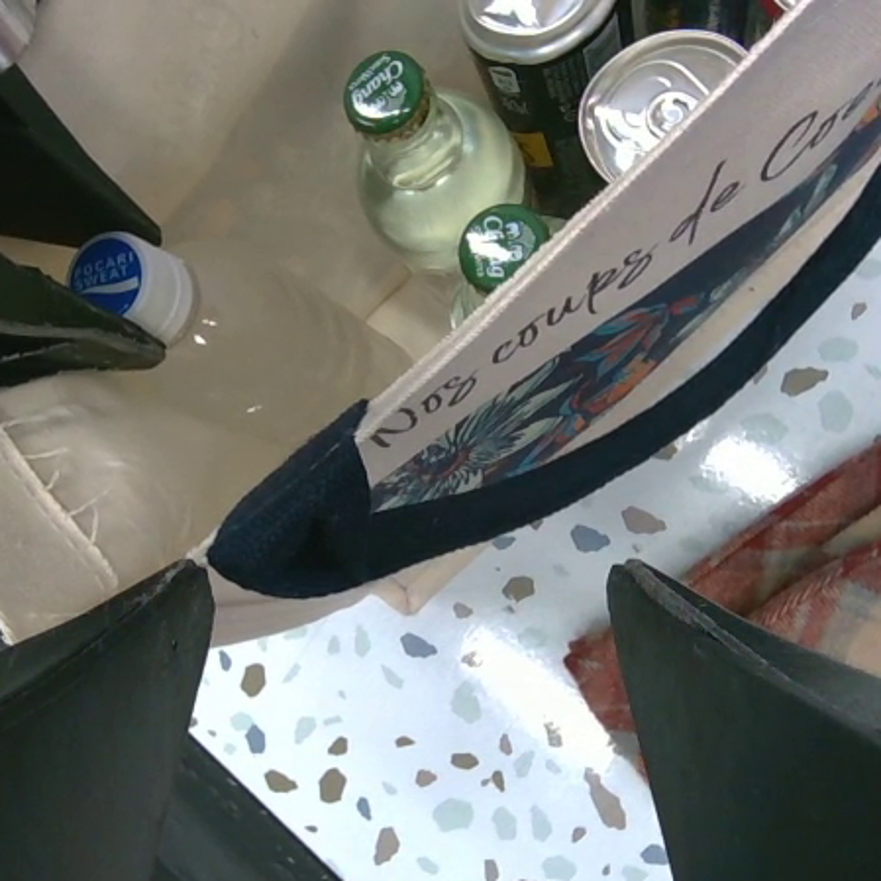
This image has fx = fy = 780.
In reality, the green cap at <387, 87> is 3 cm wide.
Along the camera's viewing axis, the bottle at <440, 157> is 26 cm out.
